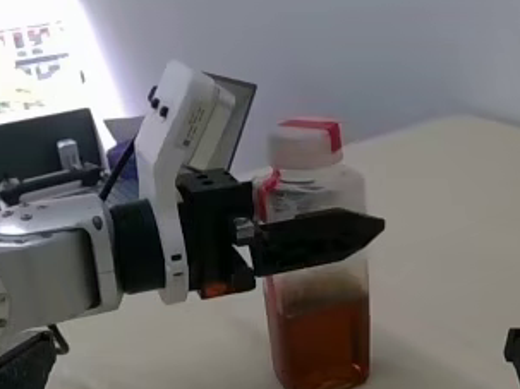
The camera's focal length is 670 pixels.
Q: Give me the width of the cap at pixel (302,143), please. In millimetres, please.
A: My estimate is 37 mm.
Q: How long would a straight line from the bottle at pixel (318,305) to the cap at pixel (302,143) be, in millimetres?
A: Close to 92 mm.
